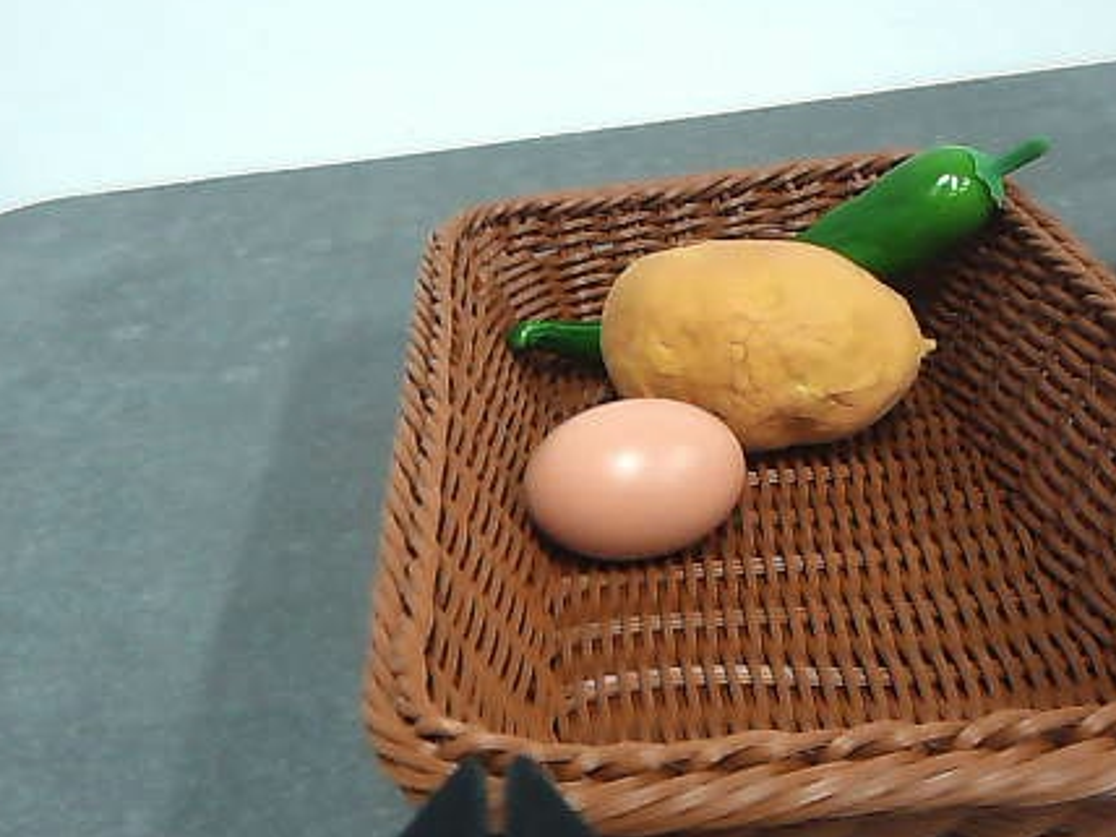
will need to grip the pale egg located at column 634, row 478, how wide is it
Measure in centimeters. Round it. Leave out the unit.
6
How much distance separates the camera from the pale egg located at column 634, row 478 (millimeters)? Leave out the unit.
307
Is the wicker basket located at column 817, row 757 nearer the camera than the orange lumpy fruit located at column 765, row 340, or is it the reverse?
wicker basket
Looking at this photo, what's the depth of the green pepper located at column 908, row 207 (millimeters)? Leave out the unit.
374
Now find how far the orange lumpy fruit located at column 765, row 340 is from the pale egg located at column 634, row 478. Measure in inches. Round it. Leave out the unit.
2
